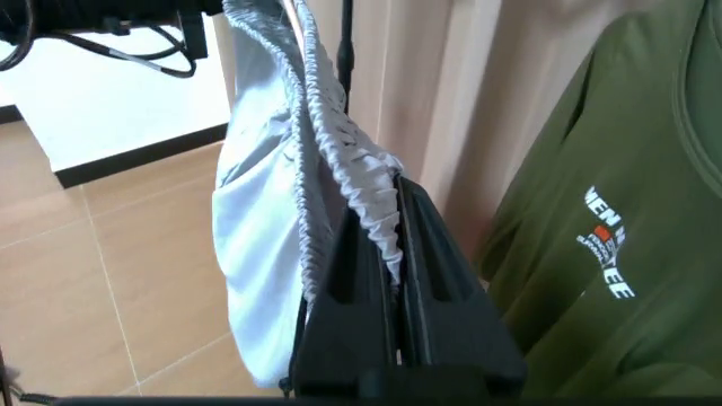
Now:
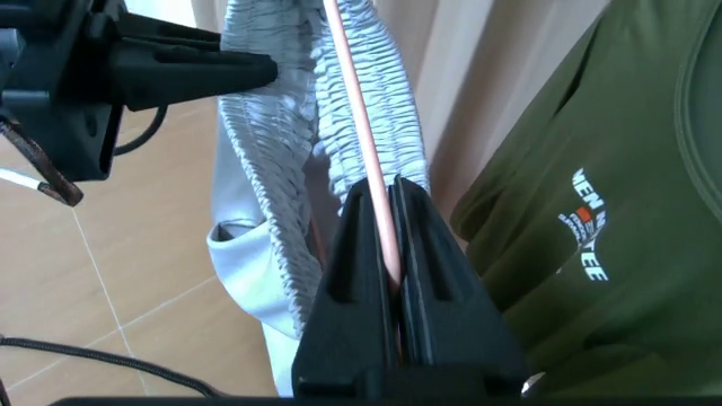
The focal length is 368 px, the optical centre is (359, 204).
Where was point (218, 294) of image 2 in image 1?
[234, 351]
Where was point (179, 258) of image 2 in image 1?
[201, 312]
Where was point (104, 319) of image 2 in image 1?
[123, 374]
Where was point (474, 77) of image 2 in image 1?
[485, 118]
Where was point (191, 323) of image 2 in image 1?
[209, 379]
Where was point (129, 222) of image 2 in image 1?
[155, 276]
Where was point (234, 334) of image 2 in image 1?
[252, 391]
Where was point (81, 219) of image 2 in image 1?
[110, 273]
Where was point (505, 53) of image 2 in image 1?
[513, 94]
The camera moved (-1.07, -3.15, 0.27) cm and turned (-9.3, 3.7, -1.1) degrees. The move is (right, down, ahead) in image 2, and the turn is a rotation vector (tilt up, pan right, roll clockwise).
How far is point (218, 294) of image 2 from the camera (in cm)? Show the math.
In image 1: (234, 351)
Lens distortion: small
With the camera's turn undone = (234, 351) rotated by (9.3, -3.7, 1.1) degrees = (212, 285)
Disparity in y = 285 − 294 = -9 px, too small to triangulate
Depth by eye ≈ 111.2 cm
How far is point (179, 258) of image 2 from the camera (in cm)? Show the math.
In image 1: (201, 312)
Lens distortion: small
With the camera's turn undone = (201, 312) rotated by (9.3, -3.7, 1.1) degrees = (176, 249)
Disparity in y = 249 − 258 = -9 px, too small to triangulate
Depth by eye ≈ 117.8 cm
